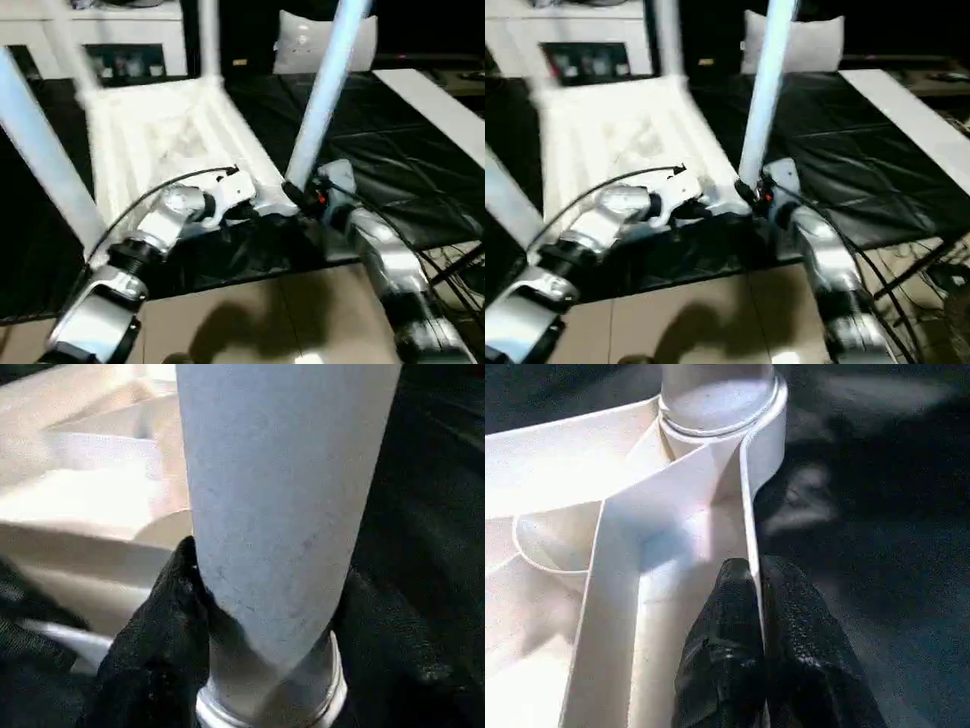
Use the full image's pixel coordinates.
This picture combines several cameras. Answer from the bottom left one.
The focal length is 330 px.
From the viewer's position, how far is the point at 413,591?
0.230 m

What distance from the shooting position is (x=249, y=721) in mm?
92

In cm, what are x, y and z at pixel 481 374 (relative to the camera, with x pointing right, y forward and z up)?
(45.7, 61.3, 32.9)

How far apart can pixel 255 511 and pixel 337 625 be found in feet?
0.137

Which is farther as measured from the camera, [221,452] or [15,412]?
[15,412]

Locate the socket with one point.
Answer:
(270, 706)

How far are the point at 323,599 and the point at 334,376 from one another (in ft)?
0.143

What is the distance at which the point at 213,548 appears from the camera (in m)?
0.065

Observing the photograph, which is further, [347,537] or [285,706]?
[285,706]

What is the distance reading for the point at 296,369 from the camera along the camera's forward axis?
4.3 centimetres

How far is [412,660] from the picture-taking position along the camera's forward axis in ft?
0.185

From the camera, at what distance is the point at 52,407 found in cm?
33.4

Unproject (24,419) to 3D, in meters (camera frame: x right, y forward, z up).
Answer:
(-0.207, 0.310, 0.121)

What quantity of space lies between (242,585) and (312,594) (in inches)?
0.58

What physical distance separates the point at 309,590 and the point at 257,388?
3.9 centimetres

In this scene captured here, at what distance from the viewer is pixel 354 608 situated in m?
0.073

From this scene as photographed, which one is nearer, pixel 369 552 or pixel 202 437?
pixel 202 437

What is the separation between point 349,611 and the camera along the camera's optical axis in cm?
7.5
